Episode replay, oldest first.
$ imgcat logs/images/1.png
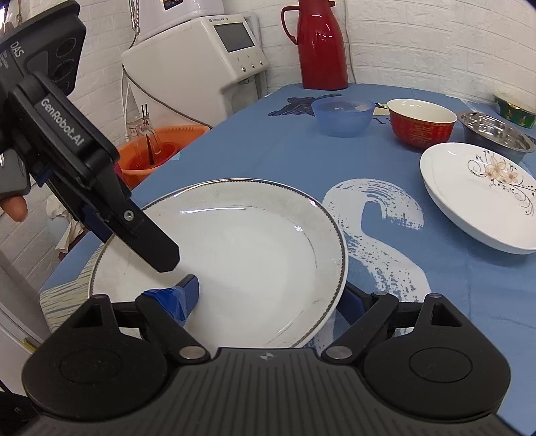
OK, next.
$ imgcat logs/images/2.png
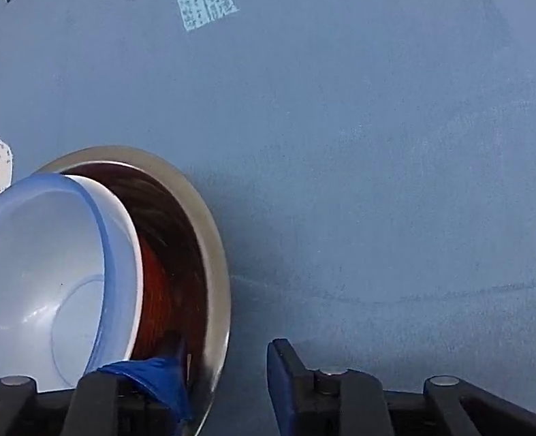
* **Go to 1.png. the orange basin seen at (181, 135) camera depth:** 77.7 centimeters
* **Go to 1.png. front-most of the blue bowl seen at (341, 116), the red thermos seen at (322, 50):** The blue bowl
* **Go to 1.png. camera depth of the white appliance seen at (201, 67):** 59.8 centimeters
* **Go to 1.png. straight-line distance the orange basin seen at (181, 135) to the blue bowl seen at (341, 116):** 61.6 centimeters
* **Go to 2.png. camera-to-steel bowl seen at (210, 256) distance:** 13.8 centimeters
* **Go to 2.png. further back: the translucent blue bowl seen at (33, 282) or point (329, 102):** Point (329, 102)
